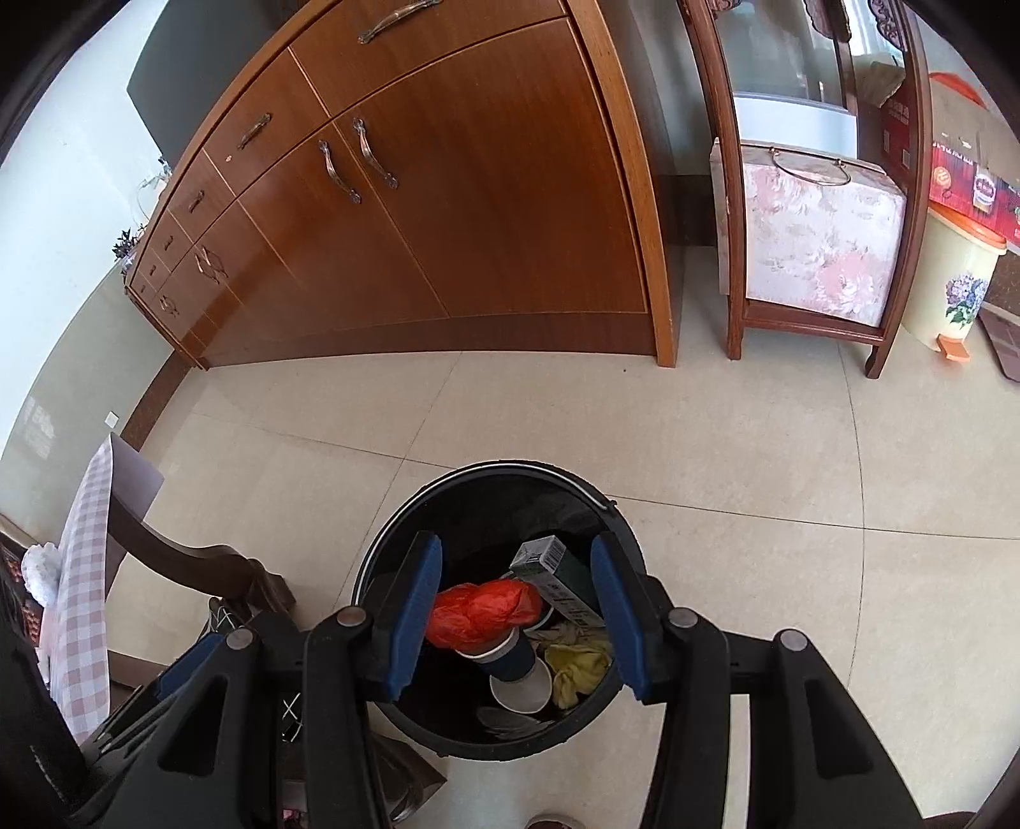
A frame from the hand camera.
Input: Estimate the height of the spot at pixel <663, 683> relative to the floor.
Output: 42.5 cm
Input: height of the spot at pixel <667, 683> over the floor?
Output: 42.4 cm
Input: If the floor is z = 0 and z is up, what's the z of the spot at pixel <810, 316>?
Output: 9.5 cm
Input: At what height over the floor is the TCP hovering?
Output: 38.7 cm
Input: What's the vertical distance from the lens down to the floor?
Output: 50.7 cm
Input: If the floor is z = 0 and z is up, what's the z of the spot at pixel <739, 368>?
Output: 0.0 cm
